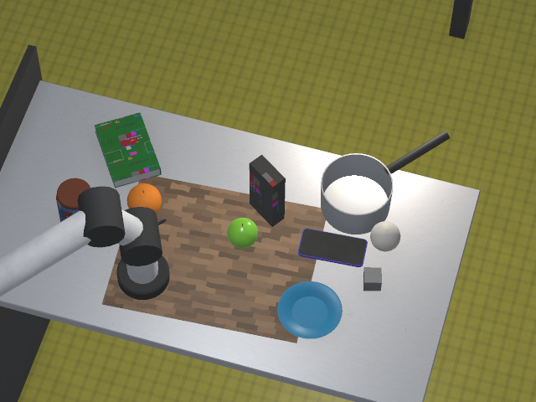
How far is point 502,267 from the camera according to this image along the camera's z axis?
5.204m

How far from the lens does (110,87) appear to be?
18.127ft

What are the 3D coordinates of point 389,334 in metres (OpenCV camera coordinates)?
(0.277, 0.306, 4.045)

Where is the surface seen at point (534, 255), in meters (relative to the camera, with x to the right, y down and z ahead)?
(0.788, 0.162, 5.225)

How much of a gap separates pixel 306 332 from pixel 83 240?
57.5cm

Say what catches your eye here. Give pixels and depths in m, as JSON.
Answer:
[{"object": "phone", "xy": [332, 247], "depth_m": 4.152}, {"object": "plate", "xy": [310, 310], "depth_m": 4.071}]

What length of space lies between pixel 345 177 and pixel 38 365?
125.8 cm

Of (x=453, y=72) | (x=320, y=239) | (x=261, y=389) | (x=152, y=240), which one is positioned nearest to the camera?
(x=152, y=240)

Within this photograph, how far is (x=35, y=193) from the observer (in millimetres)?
4233

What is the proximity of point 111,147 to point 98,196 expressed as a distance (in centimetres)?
45.7

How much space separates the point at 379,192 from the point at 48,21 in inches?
71.15

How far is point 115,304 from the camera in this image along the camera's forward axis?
4.081 meters

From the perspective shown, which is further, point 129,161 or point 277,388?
point 277,388

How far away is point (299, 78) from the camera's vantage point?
18.198 feet

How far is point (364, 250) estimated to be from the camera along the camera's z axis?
4147mm

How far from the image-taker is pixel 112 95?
5.510m

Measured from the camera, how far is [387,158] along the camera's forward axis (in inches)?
212.43

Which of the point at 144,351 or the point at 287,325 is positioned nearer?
the point at 287,325
